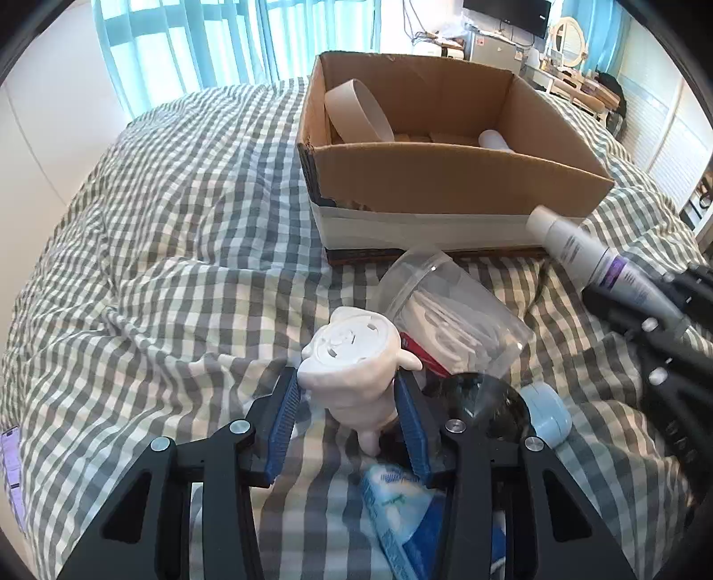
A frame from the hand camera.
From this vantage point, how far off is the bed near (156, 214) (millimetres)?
It's roughly 218 mm from the lens.
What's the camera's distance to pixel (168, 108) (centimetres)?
About 37 cm.
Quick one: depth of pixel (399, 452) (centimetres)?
Depth: 11 cm.
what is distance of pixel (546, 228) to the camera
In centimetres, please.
The depth is 13 cm.
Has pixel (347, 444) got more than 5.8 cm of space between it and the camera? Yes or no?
Yes
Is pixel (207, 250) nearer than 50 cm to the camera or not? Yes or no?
Yes
